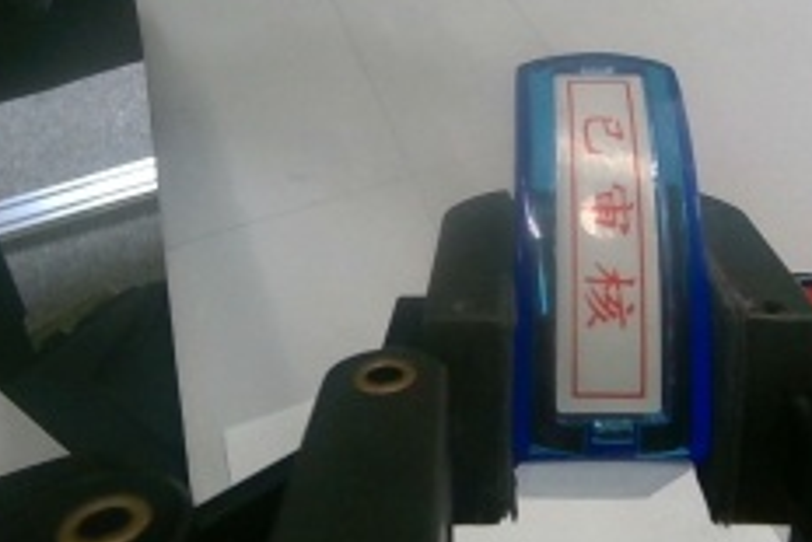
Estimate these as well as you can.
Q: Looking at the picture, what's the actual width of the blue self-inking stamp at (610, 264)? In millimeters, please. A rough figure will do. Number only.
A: 21
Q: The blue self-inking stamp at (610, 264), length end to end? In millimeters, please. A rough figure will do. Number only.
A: 53
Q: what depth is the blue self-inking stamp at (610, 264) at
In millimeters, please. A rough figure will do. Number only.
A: 89
